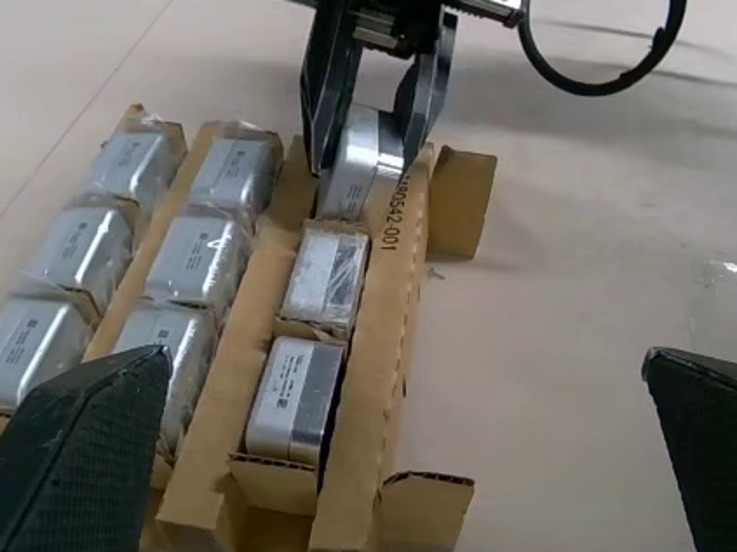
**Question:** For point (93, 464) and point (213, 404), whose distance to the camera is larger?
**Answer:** Probably point (213, 404).

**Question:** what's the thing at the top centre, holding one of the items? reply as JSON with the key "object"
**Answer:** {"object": "robot gripper"}

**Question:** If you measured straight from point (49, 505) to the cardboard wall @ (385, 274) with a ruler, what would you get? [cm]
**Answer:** Close to 19.3cm.

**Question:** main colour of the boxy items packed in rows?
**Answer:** silver-grey

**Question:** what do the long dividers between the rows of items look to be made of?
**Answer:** They look to be made of corrugated cardboard.

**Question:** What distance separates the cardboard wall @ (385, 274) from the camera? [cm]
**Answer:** 24.9cm.

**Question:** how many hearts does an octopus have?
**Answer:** three

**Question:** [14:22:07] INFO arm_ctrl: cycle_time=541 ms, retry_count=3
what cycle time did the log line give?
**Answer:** 541 ms

